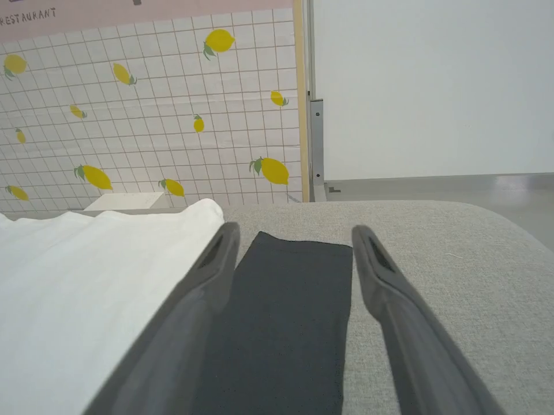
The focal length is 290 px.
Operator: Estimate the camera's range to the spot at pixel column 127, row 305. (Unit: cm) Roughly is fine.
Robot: 23
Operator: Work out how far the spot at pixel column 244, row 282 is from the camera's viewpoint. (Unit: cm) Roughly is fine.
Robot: 25
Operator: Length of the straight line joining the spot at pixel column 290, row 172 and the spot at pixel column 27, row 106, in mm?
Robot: 774
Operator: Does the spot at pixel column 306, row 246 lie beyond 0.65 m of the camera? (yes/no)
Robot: no
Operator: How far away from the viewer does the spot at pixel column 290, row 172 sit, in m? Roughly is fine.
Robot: 0.82
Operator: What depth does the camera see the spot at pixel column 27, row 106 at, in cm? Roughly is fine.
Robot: 80
